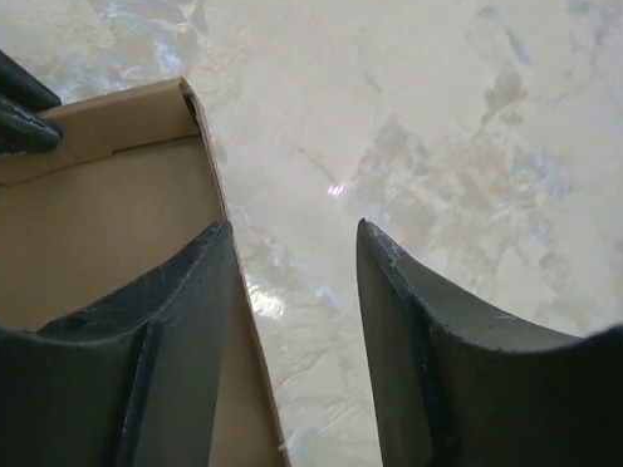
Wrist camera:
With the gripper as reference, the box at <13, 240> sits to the left.
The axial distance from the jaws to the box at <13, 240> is 29mm.
